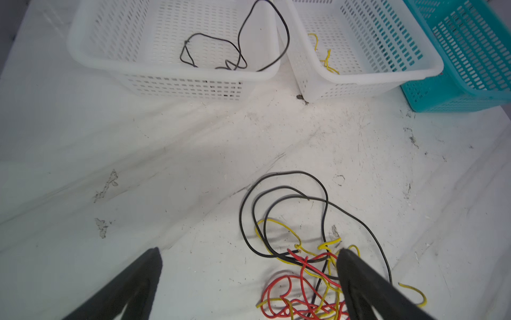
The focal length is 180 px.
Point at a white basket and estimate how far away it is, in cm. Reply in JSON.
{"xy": [126, 38], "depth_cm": 30.3}
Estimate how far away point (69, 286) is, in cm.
21.6
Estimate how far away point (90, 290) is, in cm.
21.8
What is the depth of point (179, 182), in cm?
27.9
